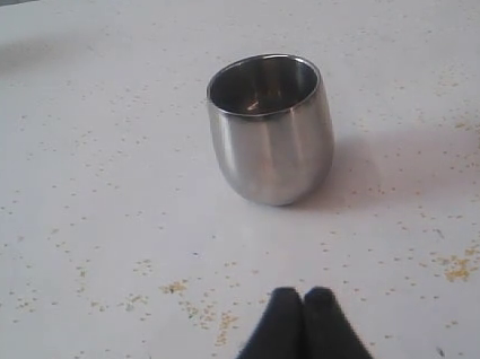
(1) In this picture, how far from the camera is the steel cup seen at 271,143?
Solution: 12.3 in
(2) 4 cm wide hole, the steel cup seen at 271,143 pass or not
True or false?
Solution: False
